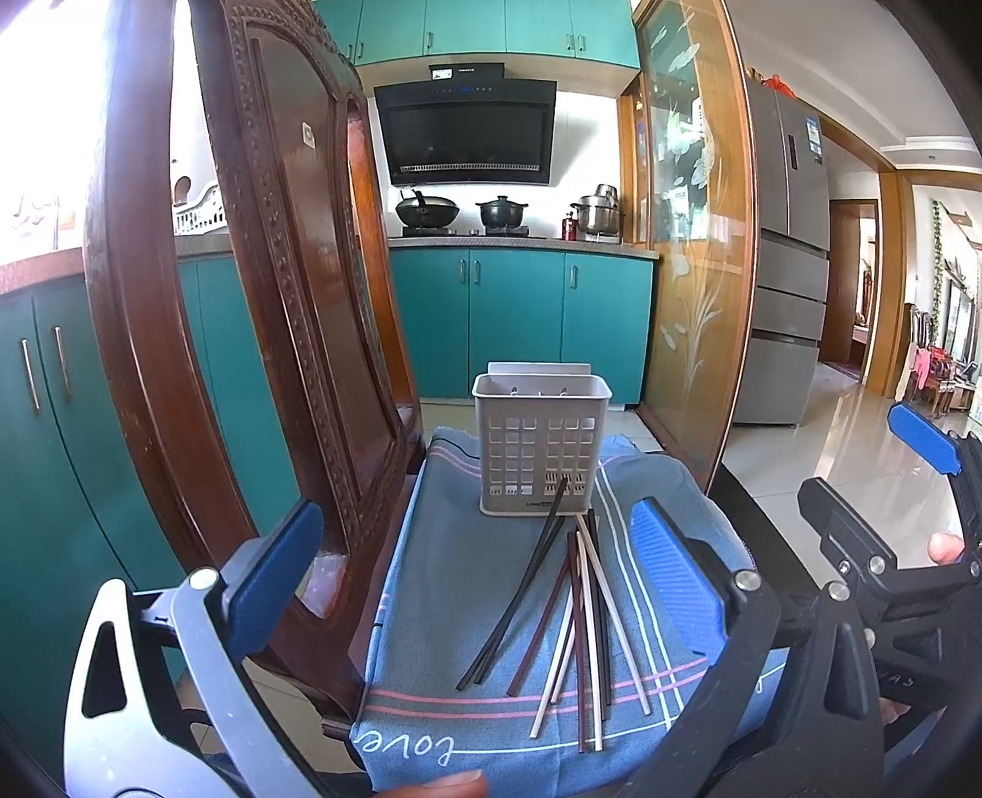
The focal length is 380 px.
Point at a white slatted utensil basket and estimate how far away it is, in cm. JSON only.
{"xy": [540, 414], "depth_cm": 36.7}
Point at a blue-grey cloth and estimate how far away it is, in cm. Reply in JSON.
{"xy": [458, 563], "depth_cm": 34.4}
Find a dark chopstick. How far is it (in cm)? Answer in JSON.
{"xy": [550, 605], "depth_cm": 29.0}
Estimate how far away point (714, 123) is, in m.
0.812
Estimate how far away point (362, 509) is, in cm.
27.1
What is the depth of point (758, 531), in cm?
87.1
